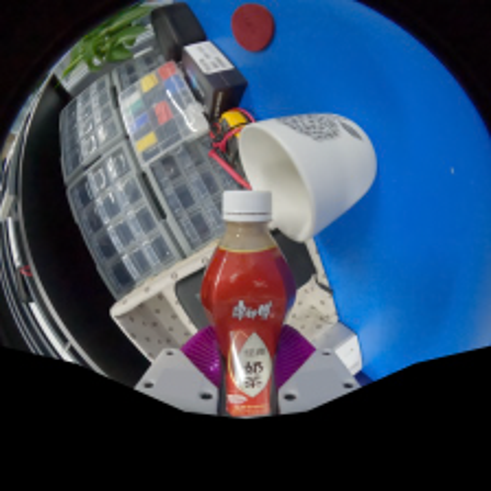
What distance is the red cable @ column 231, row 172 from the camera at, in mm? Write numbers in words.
two hundred ninety-three millimetres

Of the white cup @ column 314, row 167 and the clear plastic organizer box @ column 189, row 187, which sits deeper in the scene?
the clear plastic organizer box

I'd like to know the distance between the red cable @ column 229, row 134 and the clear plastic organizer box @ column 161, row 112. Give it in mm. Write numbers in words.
one hundred thirty-seven millimetres

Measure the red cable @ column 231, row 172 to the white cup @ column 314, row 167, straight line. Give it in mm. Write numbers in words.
two hundred twenty-eight millimetres

